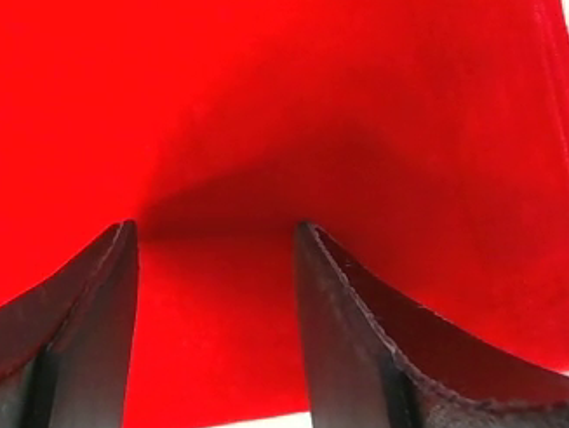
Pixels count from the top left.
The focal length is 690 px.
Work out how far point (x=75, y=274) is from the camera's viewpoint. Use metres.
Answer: Point (x=75, y=274) sits about 0.110 metres away.
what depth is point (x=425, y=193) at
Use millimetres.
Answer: Close to 147 millimetres.
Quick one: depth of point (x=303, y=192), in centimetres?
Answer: The camera is 15.2 centimetres from point (x=303, y=192).
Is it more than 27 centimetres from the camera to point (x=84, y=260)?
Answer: No
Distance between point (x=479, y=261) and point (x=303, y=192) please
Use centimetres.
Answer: Approximately 4.0 centimetres.
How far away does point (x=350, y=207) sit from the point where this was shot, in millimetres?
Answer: Its depth is about 152 millimetres.
